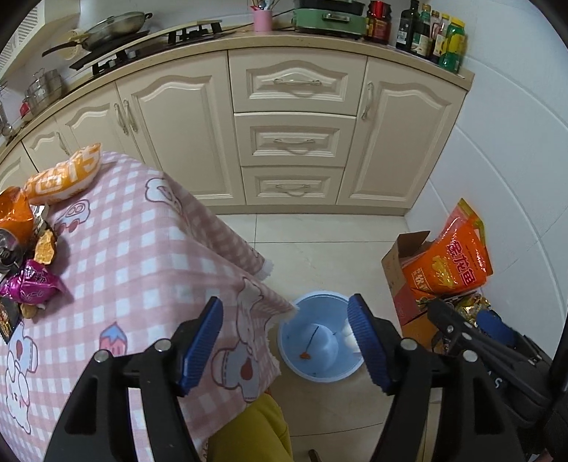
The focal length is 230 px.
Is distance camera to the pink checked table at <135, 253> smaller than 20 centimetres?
Yep.

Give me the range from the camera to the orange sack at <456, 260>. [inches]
24.0

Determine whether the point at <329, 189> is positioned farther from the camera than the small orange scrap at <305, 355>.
Yep.

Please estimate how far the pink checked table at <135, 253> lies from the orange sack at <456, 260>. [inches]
33.2

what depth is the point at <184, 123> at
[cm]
66.8

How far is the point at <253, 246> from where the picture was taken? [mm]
987

